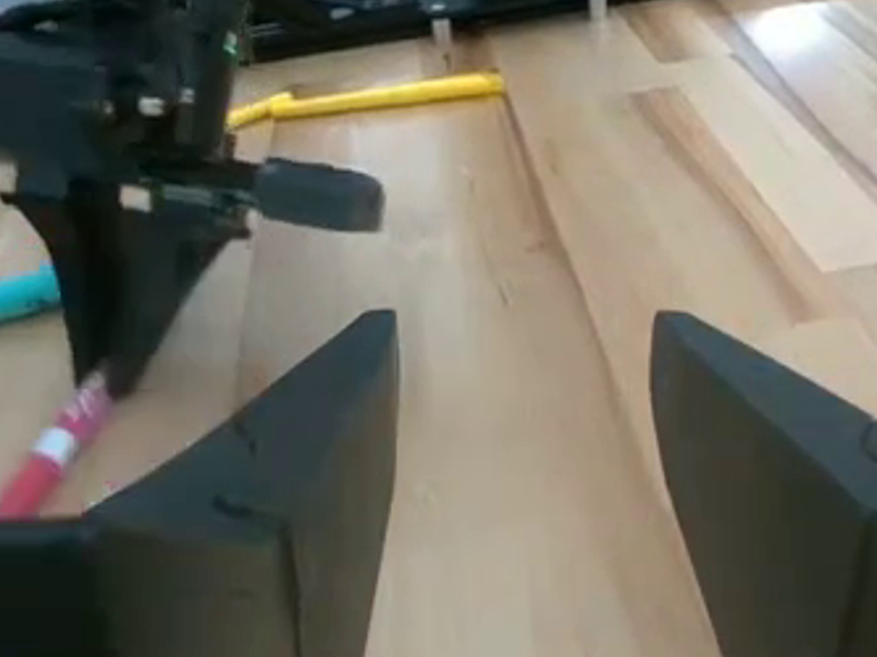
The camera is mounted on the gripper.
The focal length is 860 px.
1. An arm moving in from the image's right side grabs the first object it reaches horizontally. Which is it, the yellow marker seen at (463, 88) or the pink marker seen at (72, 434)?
the yellow marker
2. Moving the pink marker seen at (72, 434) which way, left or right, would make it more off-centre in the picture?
left
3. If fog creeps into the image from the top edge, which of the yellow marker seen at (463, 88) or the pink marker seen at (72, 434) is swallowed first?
the yellow marker
